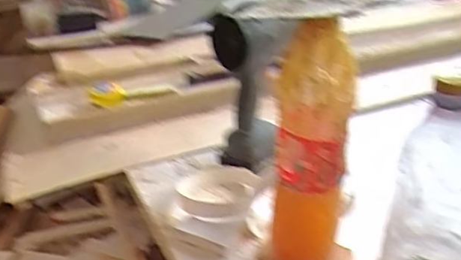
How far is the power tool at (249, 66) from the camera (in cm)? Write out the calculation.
Edge pixels: (257, 20), (231, 165)
Real size across the view ≈ 21.3 cm
Apparent size = sqrt((257 - 231)^2 + (165 - 20)^2) = 147 px
Focal length ≈ 520 px
Depth = focal length * real size / apparent size = 520 * 21.3 / 147 = 75.3 cm
